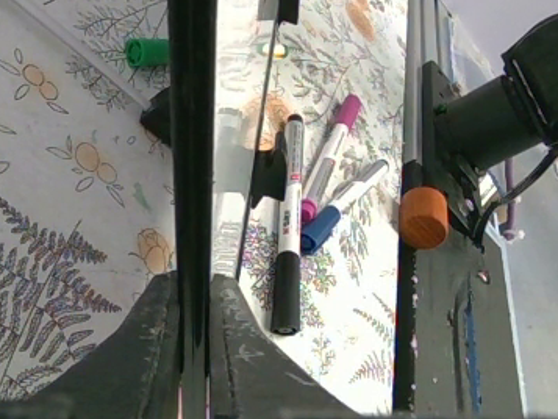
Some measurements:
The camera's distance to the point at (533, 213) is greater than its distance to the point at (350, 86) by 0.222 meters.
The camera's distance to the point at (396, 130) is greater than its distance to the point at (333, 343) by 0.192 meters.
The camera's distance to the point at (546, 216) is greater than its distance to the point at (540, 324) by 0.183 meters.
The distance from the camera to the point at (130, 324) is 0.109 meters.
